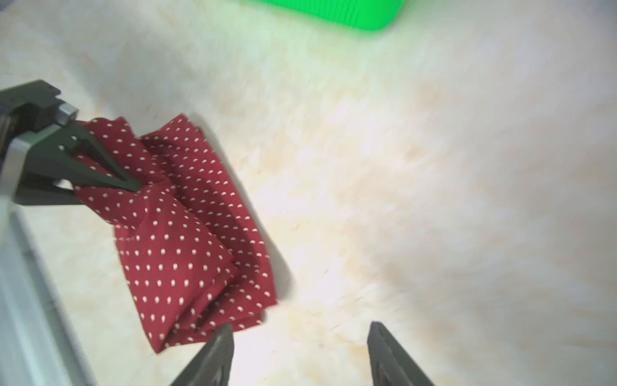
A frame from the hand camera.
what's the side-to-side gap from the fingers to the skirt at (186, 234)
Answer in a sentence. -> Lining my fingers up with the skirt at (186, 234) takes a sideways move of 0.11 metres left.
